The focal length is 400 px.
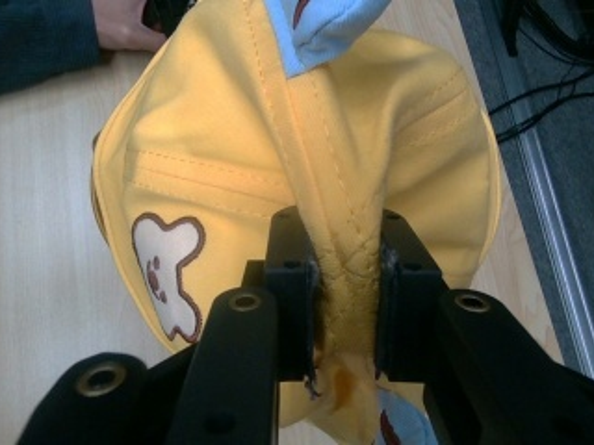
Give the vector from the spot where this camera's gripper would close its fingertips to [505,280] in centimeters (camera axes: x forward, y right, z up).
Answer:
(37.9, 24.6, -6.5)

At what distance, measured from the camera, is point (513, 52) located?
4.478 ft

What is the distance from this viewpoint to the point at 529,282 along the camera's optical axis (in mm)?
498

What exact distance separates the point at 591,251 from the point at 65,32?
1.454 metres

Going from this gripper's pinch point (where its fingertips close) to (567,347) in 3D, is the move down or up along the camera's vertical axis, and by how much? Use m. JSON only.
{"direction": "down", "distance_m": 0.355}

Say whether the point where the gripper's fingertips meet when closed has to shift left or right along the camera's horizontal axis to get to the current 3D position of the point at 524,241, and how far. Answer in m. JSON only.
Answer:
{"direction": "right", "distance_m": 0.279}

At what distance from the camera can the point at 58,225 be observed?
40.5 centimetres

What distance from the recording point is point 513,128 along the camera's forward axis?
4.224ft

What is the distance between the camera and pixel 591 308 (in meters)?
1.204

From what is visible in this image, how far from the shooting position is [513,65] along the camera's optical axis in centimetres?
135.2

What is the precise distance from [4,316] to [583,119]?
5.418 ft

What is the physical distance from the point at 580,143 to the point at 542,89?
0.712 ft

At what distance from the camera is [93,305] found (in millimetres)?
395

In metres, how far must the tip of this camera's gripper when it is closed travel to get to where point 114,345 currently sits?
0.354

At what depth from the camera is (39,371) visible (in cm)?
37.3

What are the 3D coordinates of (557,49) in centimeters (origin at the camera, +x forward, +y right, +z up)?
(140.8, 91.3, 60.8)

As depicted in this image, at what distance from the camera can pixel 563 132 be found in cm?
133.2

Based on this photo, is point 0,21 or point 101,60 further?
point 101,60

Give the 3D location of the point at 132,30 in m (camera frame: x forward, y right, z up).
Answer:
(0.409, -0.168, 0.197)

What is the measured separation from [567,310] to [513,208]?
892 millimetres

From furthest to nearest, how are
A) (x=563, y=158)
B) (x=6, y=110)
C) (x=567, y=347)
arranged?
(x=563, y=158), (x=567, y=347), (x=6, y=110)

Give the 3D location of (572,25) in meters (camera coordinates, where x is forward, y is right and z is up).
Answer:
(1.423, 0.975, 0.700)

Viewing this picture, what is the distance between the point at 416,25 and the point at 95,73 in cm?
41.8

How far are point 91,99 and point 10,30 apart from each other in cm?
9.0

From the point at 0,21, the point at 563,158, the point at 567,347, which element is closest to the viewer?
the point at 0,21

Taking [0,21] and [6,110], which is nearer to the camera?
[0,21]

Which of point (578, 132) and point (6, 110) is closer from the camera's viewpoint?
point (6, 110)
